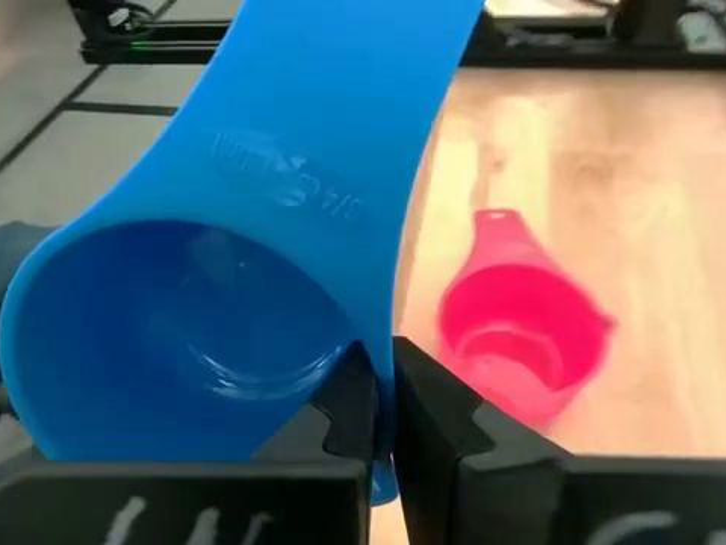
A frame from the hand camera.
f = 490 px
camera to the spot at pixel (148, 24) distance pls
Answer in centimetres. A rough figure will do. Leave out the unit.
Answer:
59
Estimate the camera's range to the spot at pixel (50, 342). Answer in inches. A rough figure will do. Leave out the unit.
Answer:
4
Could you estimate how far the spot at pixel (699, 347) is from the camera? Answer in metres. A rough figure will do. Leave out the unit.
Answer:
0.30
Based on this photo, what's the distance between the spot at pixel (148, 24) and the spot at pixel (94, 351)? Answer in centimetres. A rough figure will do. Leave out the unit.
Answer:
61
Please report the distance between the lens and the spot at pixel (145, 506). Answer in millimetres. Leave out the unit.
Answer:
34
